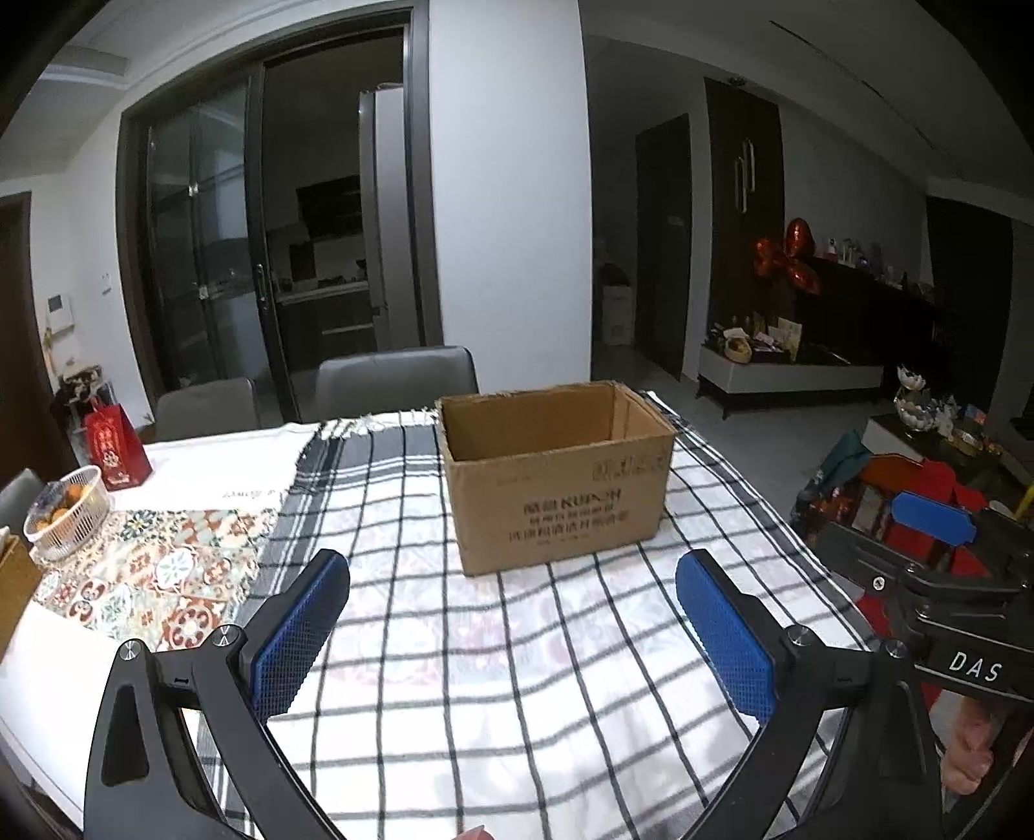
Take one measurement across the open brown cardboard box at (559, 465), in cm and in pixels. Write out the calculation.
Physical size ~ 21.1 cm
Edge pixels: (550, 386), (570, 558)
Apparent size = sqrt((570 - 550)**2 + (558 - 386)**2) = 173 px
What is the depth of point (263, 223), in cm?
124.5
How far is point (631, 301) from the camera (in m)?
3.493
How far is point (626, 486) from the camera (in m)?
0.401
